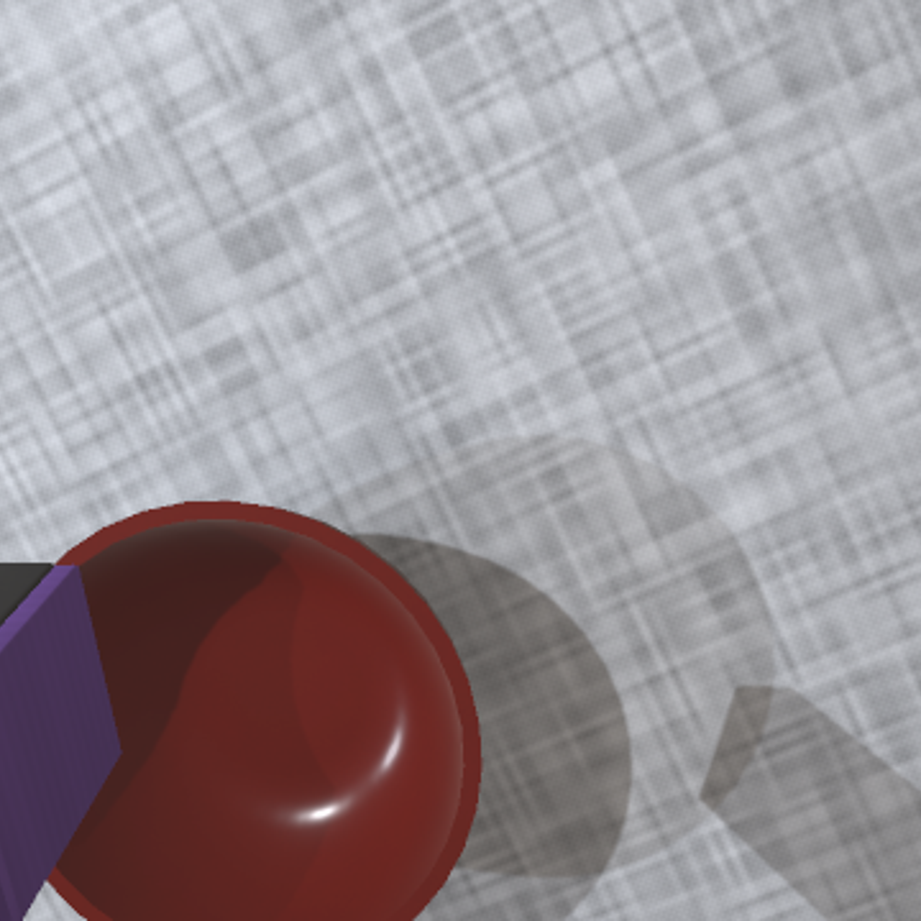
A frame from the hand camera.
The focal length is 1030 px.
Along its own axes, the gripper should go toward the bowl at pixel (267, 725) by 0.057 meters left and 0.066 meters down.
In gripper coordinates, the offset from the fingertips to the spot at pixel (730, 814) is 0.031 meters right, 0.081 meters down and 0.066 meters forward.
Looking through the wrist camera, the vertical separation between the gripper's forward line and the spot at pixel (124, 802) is 0.074 meters down.
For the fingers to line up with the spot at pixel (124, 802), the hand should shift 0.082 meters left.
